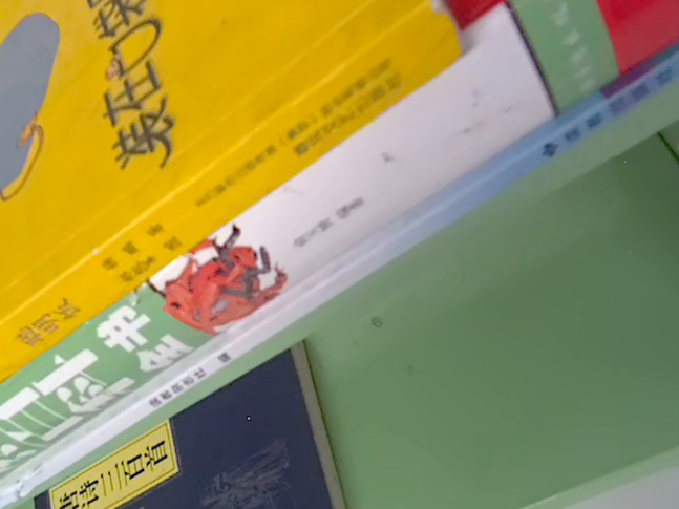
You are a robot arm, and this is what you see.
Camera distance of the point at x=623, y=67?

13.9 cm

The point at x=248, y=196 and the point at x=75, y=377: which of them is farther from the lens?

the point at x=75, y=377

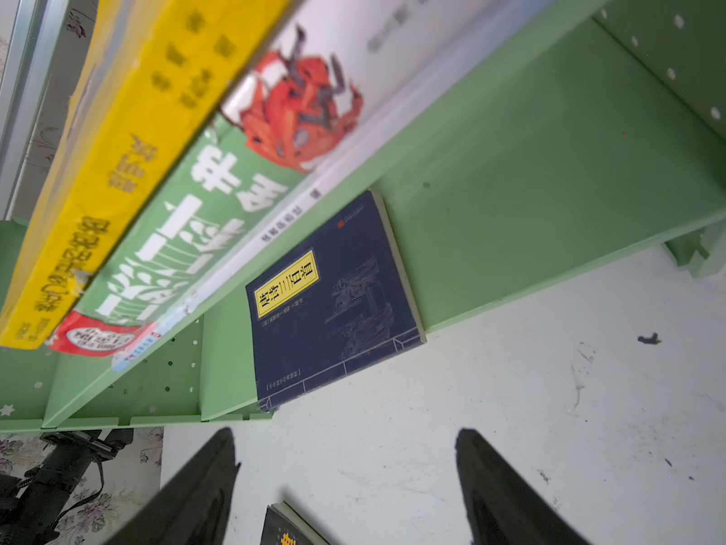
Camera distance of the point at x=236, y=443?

51.0 cm

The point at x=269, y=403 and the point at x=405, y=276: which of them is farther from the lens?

the point at x=269, y=403

